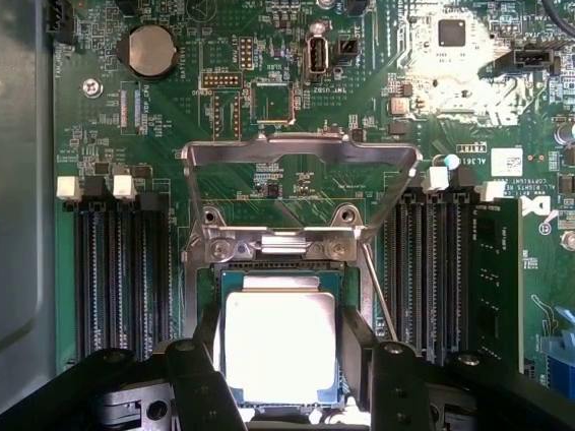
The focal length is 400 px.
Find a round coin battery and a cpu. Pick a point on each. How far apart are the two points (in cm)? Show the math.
Round coin battery: at (150, 50), depth: about 15.8 cm
Cpu: at (280, 345), depth: about 15.3 cm
Offset in the image plane: about 12.6 cm
Depth offset = 15.8 - 15.3 = 0.5 cm
Distance = sqrt(offset in the image plane^2 + depth offset^2) = sqrt(12.6^2 + 0.5^2) = 12.6 cm
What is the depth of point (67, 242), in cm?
16.0
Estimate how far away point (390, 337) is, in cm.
15.8
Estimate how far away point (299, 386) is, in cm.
15.3
